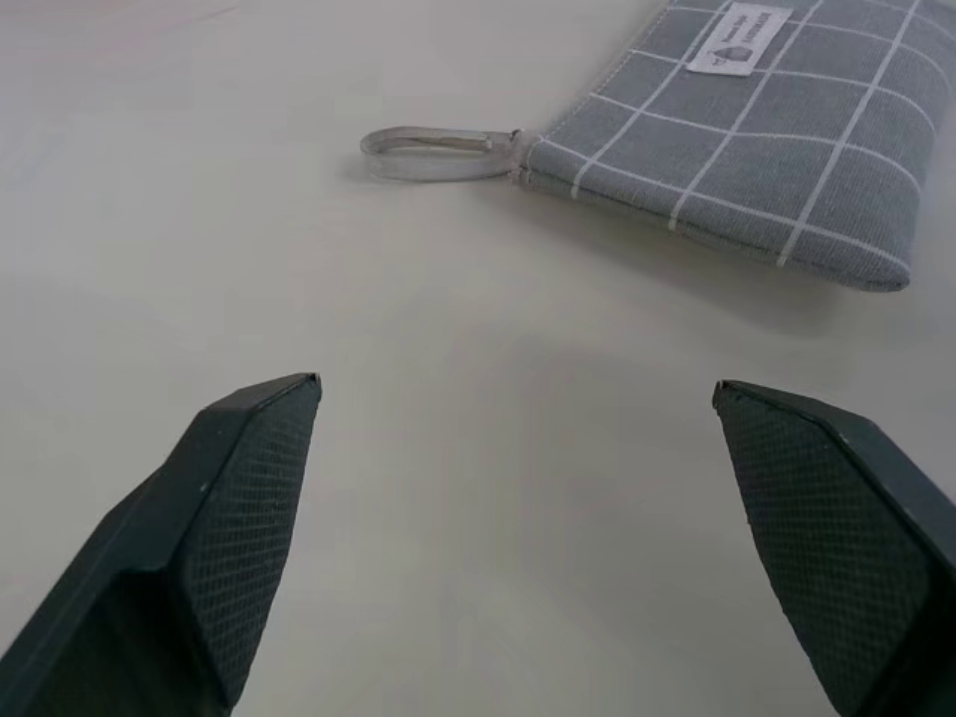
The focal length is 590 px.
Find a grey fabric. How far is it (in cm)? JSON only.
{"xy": [787, 165], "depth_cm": 18.9}
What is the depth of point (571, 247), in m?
0.216
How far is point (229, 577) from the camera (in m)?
0.066
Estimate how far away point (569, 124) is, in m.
0.227
